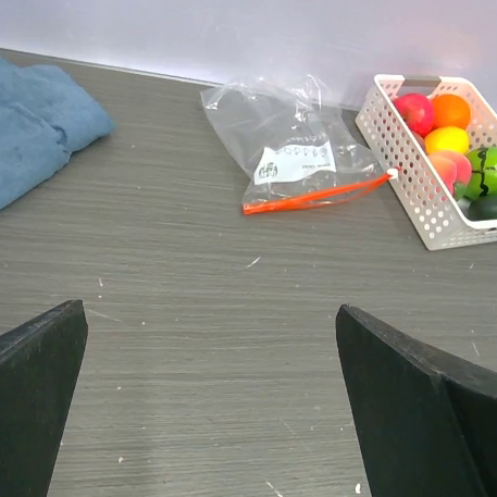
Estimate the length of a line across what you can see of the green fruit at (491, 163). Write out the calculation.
Physical size ≈ 7.1 cm
Edge pixels: (491, 147), (491, 194)
Size in pixels = 194 − 147 = 47 px
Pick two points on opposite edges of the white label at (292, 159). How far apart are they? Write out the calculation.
Physical size ≈ 5.0 cm
Edge pixels: (292, 145), (294, 180)
Size in pixels = √((294 − 292)² + (180 − 145)²) = 35 px
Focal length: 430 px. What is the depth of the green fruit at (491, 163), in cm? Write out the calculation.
Depth = focal length × physical size ÷ size in pixels = 430 × 7.1 ÷ 47 = 65.0 cm
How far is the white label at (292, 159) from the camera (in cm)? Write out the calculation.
Depth = focal length × physical size ÷ size in pixels = 430 × 5.0 ÷ 35 = 61.4 cm
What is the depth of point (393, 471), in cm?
10.2
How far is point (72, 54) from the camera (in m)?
0.650
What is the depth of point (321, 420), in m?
0.452
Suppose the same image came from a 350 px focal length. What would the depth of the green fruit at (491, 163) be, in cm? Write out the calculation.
Depth = focal length × physical size ÷ size in pixels = 350 × 7.1 ÷ 47 = 52.9 cm
